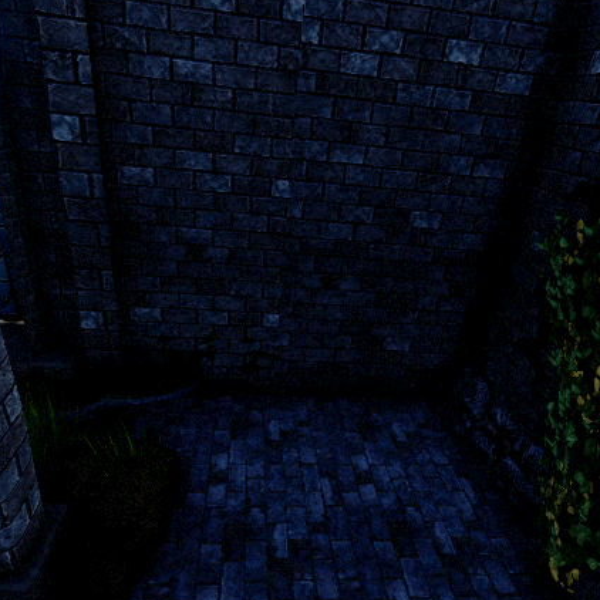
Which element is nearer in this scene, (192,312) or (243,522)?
(243,522)

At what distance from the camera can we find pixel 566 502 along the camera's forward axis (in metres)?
3.34

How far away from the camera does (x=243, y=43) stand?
14.1 feet

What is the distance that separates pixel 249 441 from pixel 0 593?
8.48 ft

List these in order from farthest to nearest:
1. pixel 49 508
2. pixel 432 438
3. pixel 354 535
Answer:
pixel 432 438 > pixel 354 535 > pixel 49 508

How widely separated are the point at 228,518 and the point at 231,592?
70 centimetres

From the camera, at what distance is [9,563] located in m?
2.80

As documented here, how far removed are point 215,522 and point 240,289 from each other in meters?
2.47

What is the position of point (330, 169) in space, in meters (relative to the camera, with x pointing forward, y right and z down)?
(4.78, 0.32, -1.29)

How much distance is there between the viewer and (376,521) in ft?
13.3

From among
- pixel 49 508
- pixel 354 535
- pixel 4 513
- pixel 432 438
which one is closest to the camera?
pixel 4 513

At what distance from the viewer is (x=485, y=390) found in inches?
204

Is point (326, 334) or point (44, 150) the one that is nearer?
point (44, 150)

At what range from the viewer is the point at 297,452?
4830 millimetres

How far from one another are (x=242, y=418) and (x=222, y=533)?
1.62 metres

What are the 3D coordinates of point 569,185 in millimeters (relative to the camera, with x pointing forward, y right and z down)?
(4265, 2475, -1020)

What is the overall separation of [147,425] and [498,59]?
5.16m

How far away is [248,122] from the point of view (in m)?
4.55

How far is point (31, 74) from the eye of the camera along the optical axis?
425cm

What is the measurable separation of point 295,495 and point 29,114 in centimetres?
431

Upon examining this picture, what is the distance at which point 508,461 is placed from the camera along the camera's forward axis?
4454 millimetres

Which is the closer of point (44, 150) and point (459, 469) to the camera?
point (44, 150)

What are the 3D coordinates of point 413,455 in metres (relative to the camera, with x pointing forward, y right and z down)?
(4.96, 1.28, 1.78)
